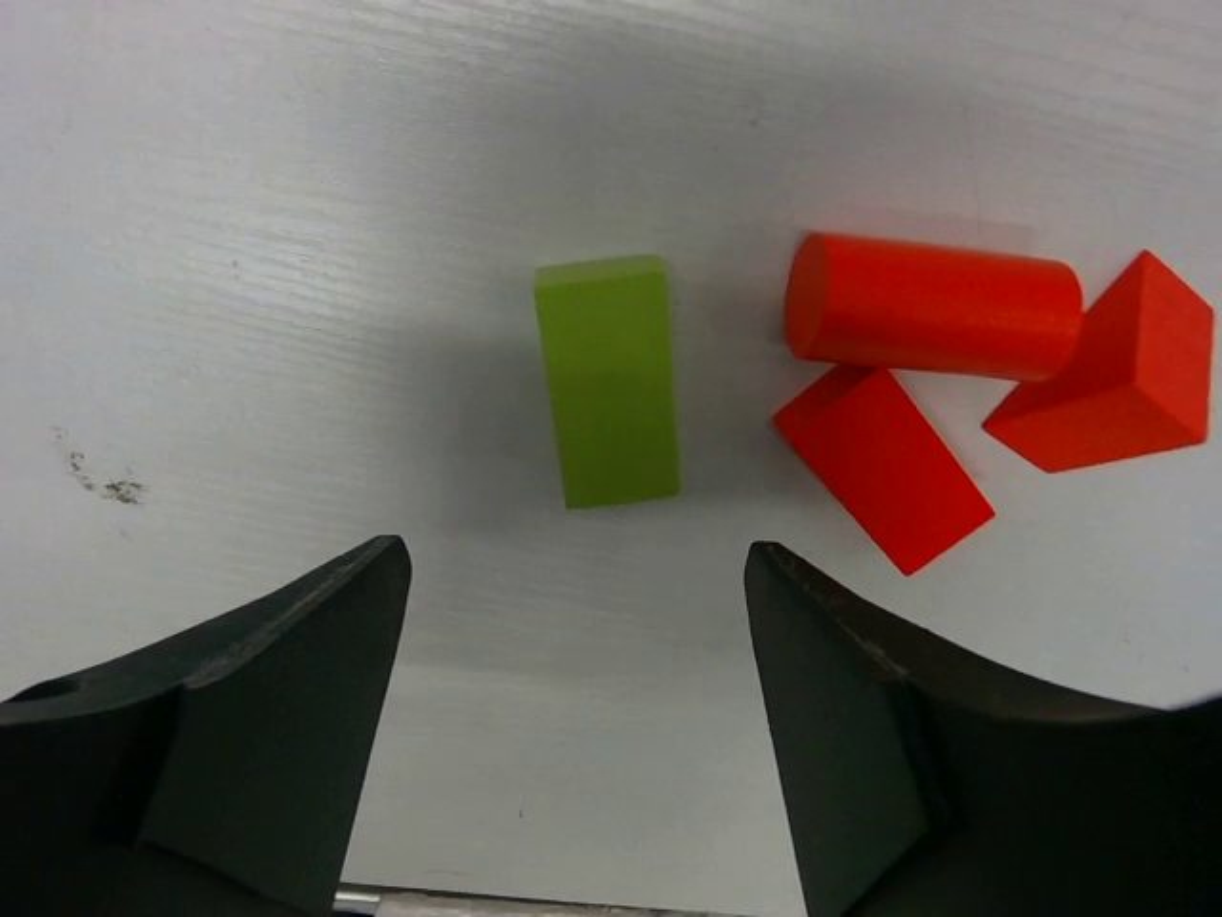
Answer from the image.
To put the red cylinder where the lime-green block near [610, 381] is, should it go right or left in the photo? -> Left
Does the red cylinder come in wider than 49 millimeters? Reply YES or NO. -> NO
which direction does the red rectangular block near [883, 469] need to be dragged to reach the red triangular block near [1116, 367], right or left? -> Right
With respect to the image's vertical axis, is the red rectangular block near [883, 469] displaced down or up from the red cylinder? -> Down
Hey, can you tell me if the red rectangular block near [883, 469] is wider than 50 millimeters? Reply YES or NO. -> NO
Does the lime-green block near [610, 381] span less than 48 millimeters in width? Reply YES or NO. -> YES
